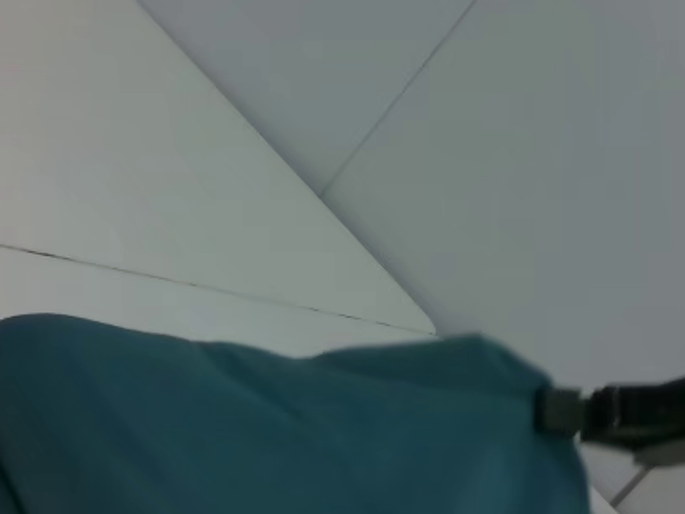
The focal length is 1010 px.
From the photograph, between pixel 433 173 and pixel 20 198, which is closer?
pixel 20 198

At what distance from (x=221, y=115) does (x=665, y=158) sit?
40.0cm

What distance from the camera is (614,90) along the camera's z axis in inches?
32.52

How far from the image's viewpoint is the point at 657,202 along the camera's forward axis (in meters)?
0.799

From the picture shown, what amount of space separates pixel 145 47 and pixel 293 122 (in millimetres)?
158

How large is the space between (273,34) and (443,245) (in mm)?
292

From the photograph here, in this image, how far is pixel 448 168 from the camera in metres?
0.895

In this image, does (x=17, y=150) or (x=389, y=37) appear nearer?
(x=17, y=150)

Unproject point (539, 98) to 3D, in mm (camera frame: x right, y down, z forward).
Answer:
(166, -134, 859)

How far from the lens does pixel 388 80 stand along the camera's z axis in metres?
0.938

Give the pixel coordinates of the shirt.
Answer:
(290, 494)

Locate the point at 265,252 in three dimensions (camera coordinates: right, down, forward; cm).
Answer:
(-5.4, -0.3, 70.6)

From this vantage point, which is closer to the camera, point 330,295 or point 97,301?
point 97,301

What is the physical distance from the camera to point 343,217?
3.098 ft

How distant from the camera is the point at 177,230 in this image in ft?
2.028

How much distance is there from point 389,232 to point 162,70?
0.845ft

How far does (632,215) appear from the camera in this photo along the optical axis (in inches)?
31.79

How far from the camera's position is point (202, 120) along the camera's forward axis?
2.881 feet
